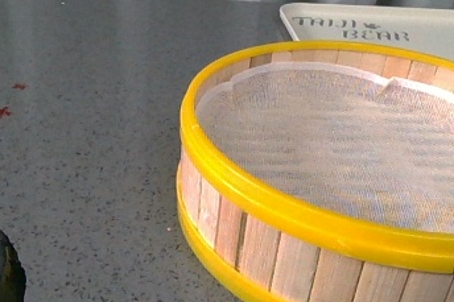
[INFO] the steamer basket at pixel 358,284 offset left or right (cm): 6 to the right
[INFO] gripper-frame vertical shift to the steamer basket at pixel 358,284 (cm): 8 down
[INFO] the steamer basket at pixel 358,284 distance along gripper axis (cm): 8
